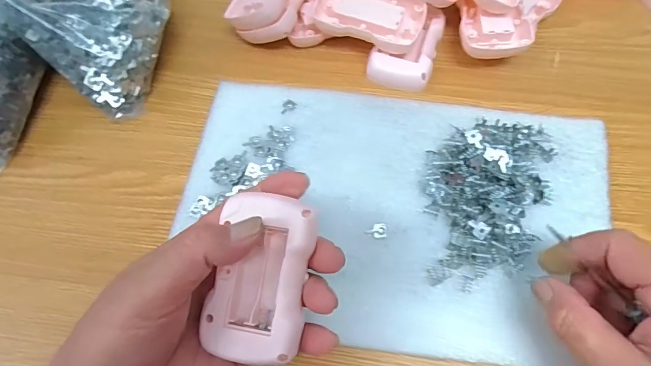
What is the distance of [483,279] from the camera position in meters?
0.255

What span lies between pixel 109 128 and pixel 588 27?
428mm

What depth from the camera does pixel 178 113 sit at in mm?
324

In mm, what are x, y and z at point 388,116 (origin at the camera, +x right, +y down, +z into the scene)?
(50, -53, 309)

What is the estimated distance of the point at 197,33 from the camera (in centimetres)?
35.7

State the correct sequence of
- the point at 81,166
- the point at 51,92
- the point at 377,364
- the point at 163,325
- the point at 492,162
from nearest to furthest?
1. the point at 163,325
2. the point at 377,364
3. the point at 492,162
4. the point at 81,166
5. the point at 51,92

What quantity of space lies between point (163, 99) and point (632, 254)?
334 millimetres

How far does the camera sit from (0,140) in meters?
0.293

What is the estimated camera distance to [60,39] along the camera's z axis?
10.79 inches

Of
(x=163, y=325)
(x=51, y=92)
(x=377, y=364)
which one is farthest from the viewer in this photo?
(x=51, y=92)

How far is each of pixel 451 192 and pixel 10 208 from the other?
0.319 metres

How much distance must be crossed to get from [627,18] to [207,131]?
15.46 inches

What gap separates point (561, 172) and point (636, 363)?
0.148 meters

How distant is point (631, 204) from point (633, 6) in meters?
0.208

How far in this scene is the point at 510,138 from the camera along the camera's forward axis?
286 millimetres

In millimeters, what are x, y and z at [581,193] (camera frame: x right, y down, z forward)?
(185, 8, 282)

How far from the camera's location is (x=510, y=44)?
12.33 inches

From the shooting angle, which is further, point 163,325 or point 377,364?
point 377,364

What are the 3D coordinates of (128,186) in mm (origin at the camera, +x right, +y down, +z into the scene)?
(-148, 3, 293)

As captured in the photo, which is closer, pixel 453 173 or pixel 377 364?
pixel 377 364

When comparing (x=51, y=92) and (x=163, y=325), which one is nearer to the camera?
(x=163, y=325)

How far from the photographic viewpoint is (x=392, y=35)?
1.029 feet

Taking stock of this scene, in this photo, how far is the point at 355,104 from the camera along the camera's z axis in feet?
1.032
